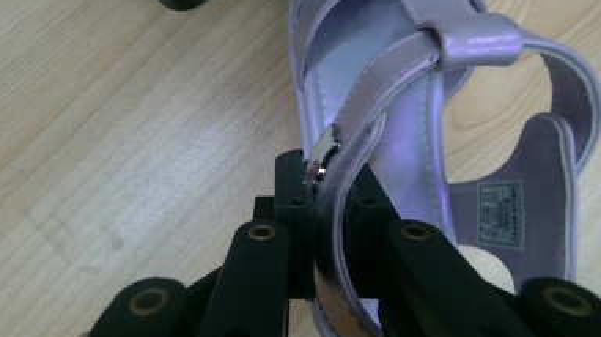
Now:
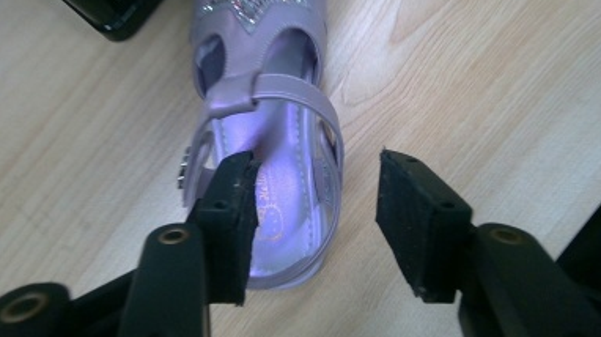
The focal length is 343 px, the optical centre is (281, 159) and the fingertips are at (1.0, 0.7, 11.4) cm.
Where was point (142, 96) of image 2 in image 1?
[205, 84]
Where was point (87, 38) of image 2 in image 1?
out of view
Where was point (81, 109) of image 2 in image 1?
[120, 90]
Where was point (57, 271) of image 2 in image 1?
[73, 299]
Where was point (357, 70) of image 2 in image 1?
[473, 87]
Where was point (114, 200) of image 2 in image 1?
[157, 214]
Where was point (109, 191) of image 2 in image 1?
[152, 201]
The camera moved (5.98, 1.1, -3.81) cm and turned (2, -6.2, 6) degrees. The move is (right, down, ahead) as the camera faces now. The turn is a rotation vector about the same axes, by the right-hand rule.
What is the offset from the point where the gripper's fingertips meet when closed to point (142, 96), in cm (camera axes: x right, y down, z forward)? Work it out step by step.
Match in image 1: (205, 84)
Lens distortion: small
Corrected for the turn = (205, 84) rotated by (-2, 6.2, -6) degrees = (237, 104)
Shift in x = 237 - 142 = 95 px
Pixels from centre = 237 - 281 = -44 px
Depth = (focal length · move right - pixels from centre · move ahead) / shift = (343 · 5.98 - (-44) · (-3.81)) / 95 = (2051.14 - 167.64) / 95 = 1883.5 / 95 = 19.8 cm
Right of the camera = (x - centre x) · depth / focal length = (142 - 281) · 19.8 / 343 = -8.0 cm
Down from the camera = (y - centre y) · depth / focal length = (96 - 159) · 19.8 / 343 = -3.6 cm
Offset = (right, down, depth) - fingertips = (-8.0, -3.6, 19.8) - (1.0, 0.7, 11.4) = (-9.0, -4.3, 8.4) cm
Between the fingers? no
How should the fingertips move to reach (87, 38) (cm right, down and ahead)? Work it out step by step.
Match in image 1: out of view, so can't triangulate
Depth ≈ 20.5 cm
Right of the camera ≈ -11.8 cm
Down from the camera ≈ -7.3 cm
Offset = (right, down, depth) - fingertips = (-11.8, -7.3, 20.5) - (1.0, 0.7, 11.4) = (-12.8, -8.0, 9.1) cm
Between the fingers? no
